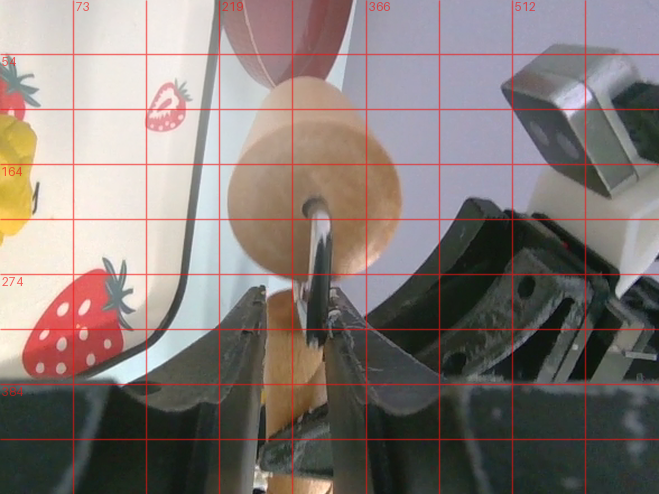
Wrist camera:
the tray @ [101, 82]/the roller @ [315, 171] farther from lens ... The tray.
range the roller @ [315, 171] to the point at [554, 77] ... 8.7 cm.
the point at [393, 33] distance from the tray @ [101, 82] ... 56.7 cm.
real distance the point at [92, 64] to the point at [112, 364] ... 17.4 cm.
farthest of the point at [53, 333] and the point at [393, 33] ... The point at [393, 33].
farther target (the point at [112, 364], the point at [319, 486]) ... The point at [112, 364].
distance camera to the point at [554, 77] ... 15.2 cm.
